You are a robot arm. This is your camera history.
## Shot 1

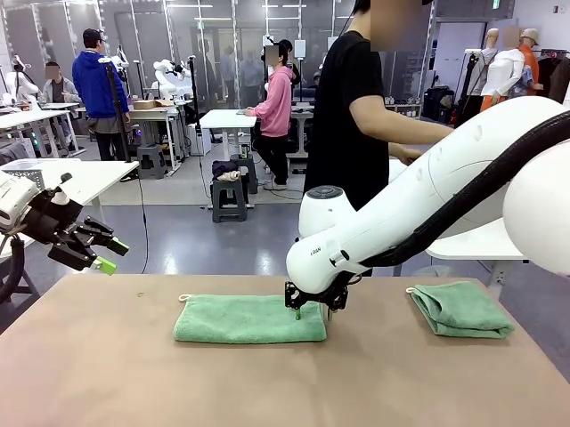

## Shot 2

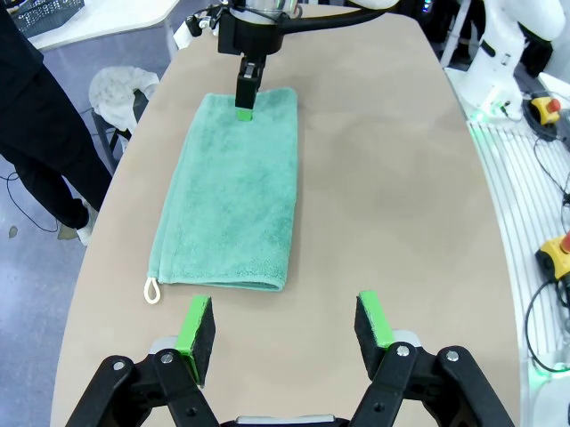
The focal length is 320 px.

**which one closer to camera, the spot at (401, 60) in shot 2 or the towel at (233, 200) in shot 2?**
the towel at (233, 200) in shot 2

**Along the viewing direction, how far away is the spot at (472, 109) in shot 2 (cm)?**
around 73.2 centimeters

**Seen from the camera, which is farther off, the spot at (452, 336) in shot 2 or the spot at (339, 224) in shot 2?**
the spot at (339, 224) in shot 2

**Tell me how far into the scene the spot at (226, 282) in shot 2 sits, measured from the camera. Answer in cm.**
around 37.1 centimeters

